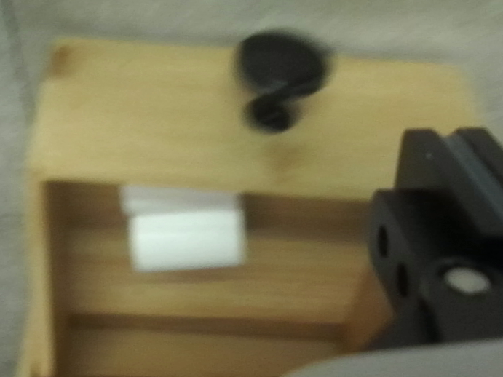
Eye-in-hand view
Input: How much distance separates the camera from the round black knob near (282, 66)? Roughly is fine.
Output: 25 cm
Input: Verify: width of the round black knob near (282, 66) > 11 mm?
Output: yes
